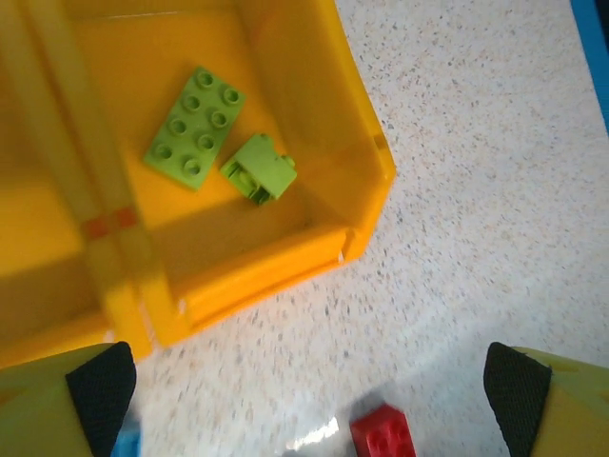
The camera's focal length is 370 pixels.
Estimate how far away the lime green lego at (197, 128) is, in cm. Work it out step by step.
Real size ~ 3.1 cm
Edge pixels: (169, 113), (223, 142)
Size in pixels = sqrt((223 - 169)**2 + (142 - 113)**2) = 61 px
Depth = focal length * real size / size in pixels = 370 * 3.1 / 61 = 18.8 cm
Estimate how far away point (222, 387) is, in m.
0.207
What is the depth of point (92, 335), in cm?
14.4
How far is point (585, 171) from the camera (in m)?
0.379
